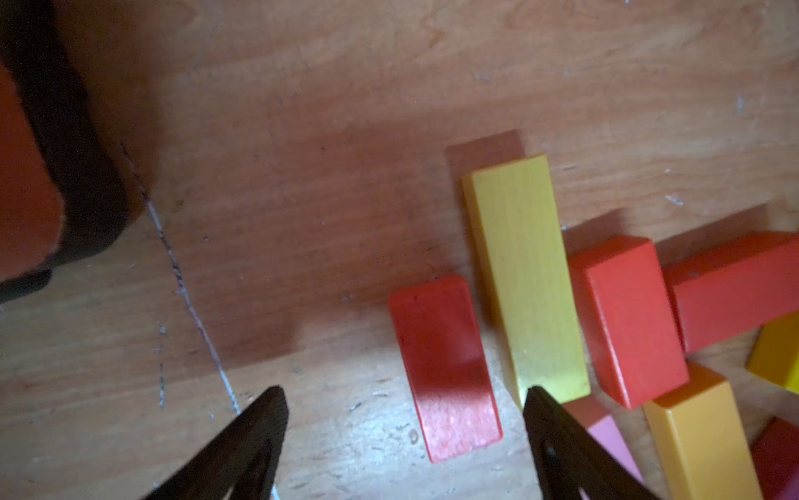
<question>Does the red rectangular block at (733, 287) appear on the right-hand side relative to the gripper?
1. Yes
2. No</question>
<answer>1.</answer>
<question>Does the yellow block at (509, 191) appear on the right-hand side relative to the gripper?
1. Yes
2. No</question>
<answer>1.</answer>
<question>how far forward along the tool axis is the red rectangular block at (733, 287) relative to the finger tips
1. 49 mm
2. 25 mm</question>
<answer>2.</answer>
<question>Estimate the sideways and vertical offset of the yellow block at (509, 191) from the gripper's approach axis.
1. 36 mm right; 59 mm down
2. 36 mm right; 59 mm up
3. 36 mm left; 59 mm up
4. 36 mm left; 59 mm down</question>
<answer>2.</answer>
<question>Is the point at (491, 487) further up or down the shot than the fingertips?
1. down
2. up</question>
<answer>1.</answer>
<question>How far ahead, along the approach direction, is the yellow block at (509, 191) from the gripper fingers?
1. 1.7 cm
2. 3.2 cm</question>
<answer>2.</answer>
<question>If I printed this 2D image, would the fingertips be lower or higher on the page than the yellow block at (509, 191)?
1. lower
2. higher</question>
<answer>1.</answer>
